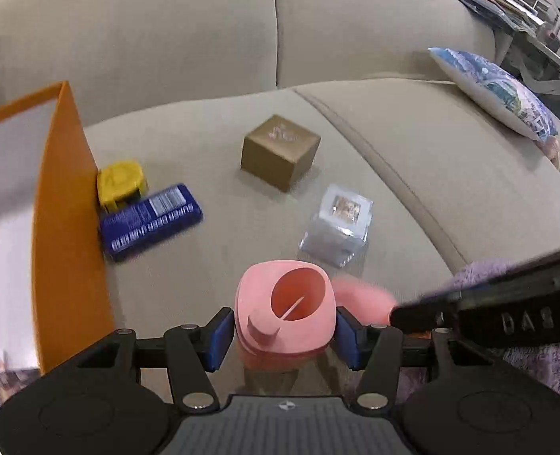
At what distance from the camera does the point at <293, 245> appear? No need to be exact. 260 mm
At what distance from the camera does the point at <361, 54> appear? No need to be exact. 535 mm
At what distance from the camera does the point at <443, 123> appear? No need to be exact. 480 mm
At what distance from the camera does the point at <486, 160> appear? No need to be exact. 435 mm
